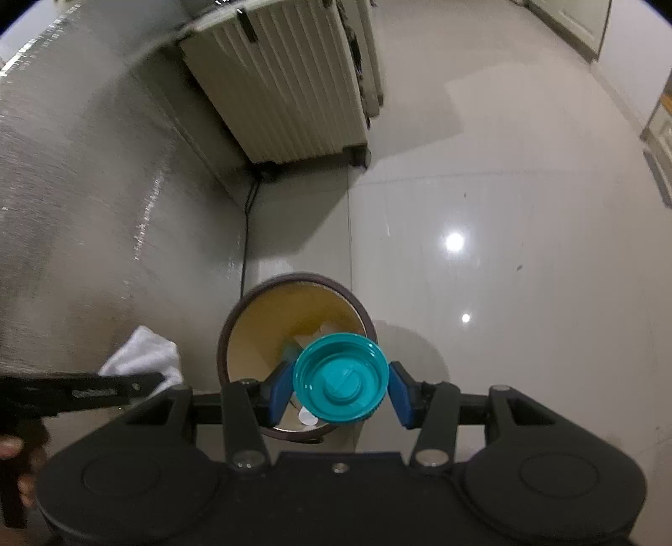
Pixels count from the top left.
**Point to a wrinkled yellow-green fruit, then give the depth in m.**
No wrinkled yellow-green fruit visible.

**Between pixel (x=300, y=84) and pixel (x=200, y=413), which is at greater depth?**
Pixel (x=300, y=84).

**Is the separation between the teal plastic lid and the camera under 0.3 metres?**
Yes.

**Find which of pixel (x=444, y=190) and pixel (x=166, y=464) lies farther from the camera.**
Pixel (x=444, y=190).

